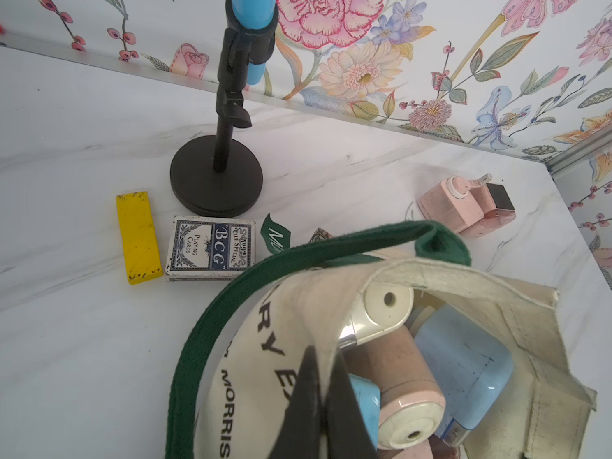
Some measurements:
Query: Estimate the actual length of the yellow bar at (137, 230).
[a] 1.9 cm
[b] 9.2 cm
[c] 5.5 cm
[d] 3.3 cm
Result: [b] 9.2 cm
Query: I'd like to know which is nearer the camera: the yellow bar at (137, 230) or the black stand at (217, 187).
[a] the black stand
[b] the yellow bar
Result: [b] the yellow bar
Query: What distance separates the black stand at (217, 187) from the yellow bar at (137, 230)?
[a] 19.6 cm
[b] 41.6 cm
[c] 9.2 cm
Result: [c] 9.2 cm
